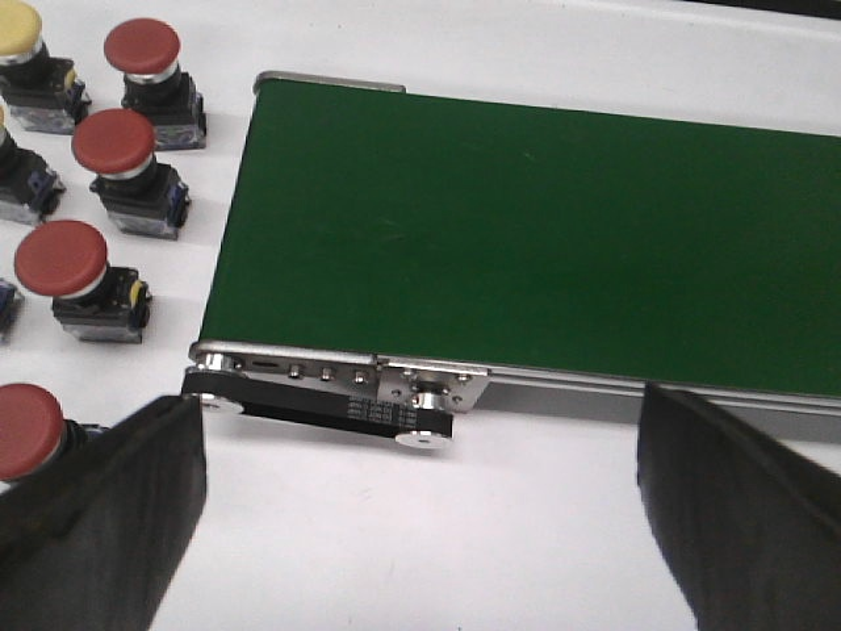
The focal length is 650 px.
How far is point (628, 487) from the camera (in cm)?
34.3
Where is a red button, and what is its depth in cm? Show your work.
Location: (62, 255)
Endpoints: (61, 221), (61, 295)
Size in the image = 295 - 221 = 74 px
Actual size ~ 3.5 cm
Depth = focal length * actual size / size in the image = 650 * 3.5 / 74 = 30.7 cm
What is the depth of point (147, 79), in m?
0.345
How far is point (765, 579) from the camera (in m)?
0.081
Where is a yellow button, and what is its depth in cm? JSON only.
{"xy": [16, 25], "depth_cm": 33.9}
